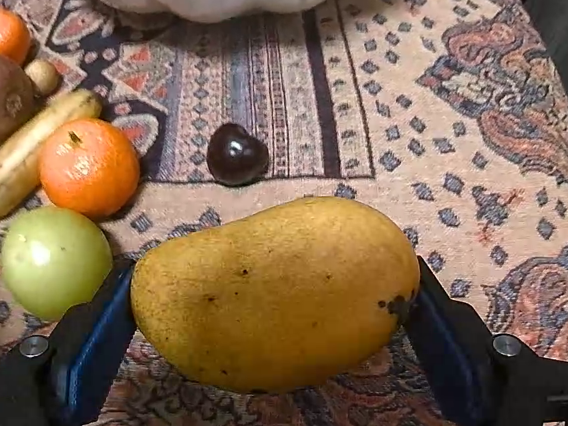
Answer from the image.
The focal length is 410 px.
**I'm about to grab the dark cherry-like fruit at (238,157). How wide is it? I need it in centimeters. Leave out the unit.**
2.8

**Tell me the distance between the dark cherry-like fruit at (238,157) and the green round fruit at (57,253). I need it in centimeters. Leave out the unit.**
8.6

**What's the distance to the dark cherry-like fruit at (238,157) from the camera position? I need it in centimeters. Leave out the unit.**
17.9

